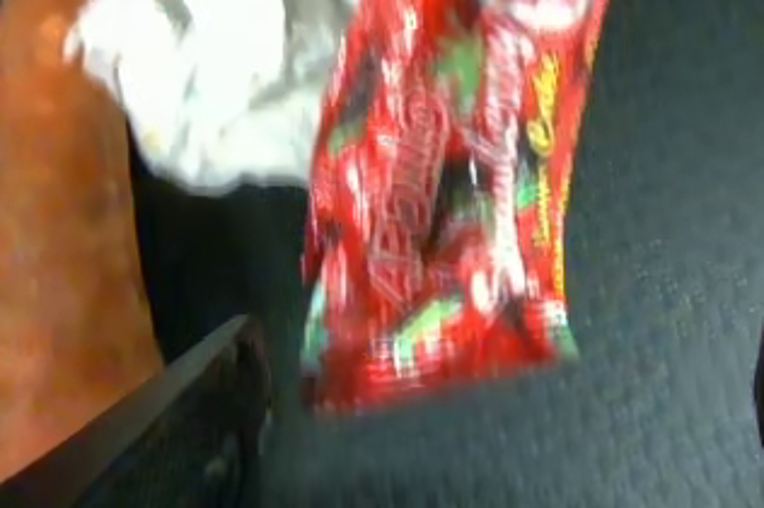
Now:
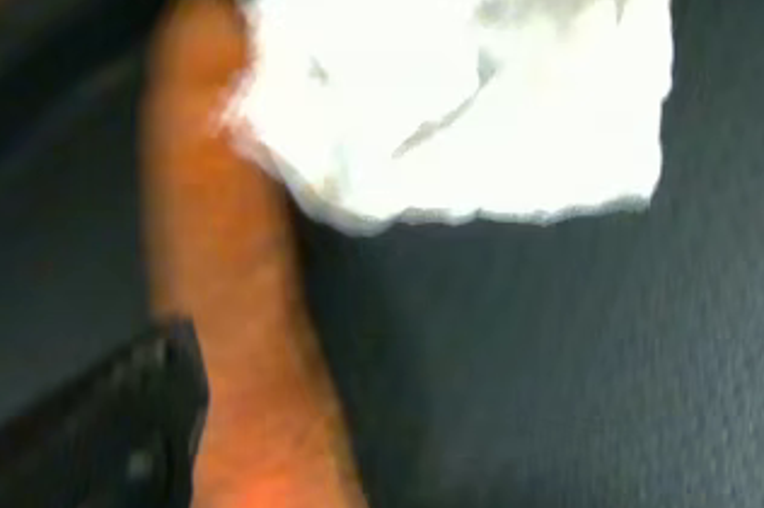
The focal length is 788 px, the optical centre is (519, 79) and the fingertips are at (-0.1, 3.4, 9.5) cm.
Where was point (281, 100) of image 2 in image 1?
[136, 36]
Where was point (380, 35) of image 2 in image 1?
out of view
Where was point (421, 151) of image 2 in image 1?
[283, 106]
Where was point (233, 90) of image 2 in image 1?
[87, 19]
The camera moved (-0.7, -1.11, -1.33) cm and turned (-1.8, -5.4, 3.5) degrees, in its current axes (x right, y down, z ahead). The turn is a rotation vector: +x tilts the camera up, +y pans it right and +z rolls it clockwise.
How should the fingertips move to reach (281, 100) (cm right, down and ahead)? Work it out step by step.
Match in image 1: (136, 36)
Lens distortion: small
Corrected for the turn = (136, 36) rotated by (1.8, 5.4, -3.5) degrees = (221, 34)
Disparity in y = 34 - 100 = -66 px
Pixels from centre = 34 - 79 = -45 px
Depth = (focal length × move down - pixels from centre × move ahead) / disparity = (788 × (-1.11) - (-45) × (-1.33)) / (-66) = (-874.68 - 59.85) / (-66) = -934.53 / (-66) = 14.2 cm
Right of the camera = (x - centre x) × depth / focal length = (281 - 519) × 14.2 / 788 = -4.3 cm
Down from the camera = (y - centre y) × depth / focal length = (100 - 79) × 14.2 / 788 = 0.4 cm
From the fingertips = (right, down, depth) - fingertips = (-4.3, 0.4, 14.2) - (-0.1, 3.4, 9.5) = (-4.2, -3.0, 4.7) cm
Between the fingers? no
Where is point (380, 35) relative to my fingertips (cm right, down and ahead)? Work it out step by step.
Match in image 1: out of view, so can't triangulate
Estimated depth ≈ 14.4 cm
Right of the camera = (x - centre x) × depth / focal length = (380 - 519) × 14.4 / 788 = -2.5 cm
Down from the camera = (y - centre y) × depth / focal length = (35 - 79) × 14.4 / 788 = -0.8 cm
From the fingertips = (right, down, depth) - fingertips = (-2.5, -0.8, 14.4) - (-0.1, 3.4, 9.5) = (-2.4, -4.2, 4.9) cm
Between the fingers? no
